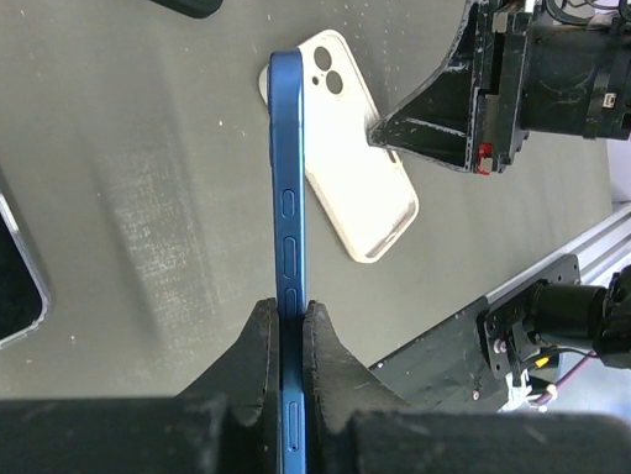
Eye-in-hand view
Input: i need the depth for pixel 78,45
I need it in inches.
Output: Around 9.1in.
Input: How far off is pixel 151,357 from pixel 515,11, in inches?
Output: Around 10.1in.
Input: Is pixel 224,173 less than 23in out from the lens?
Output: Yes.
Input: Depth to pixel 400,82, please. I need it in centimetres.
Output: Around 38.2cm.
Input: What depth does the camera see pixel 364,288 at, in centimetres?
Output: Around 35.8cm.
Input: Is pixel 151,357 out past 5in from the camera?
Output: Yes.
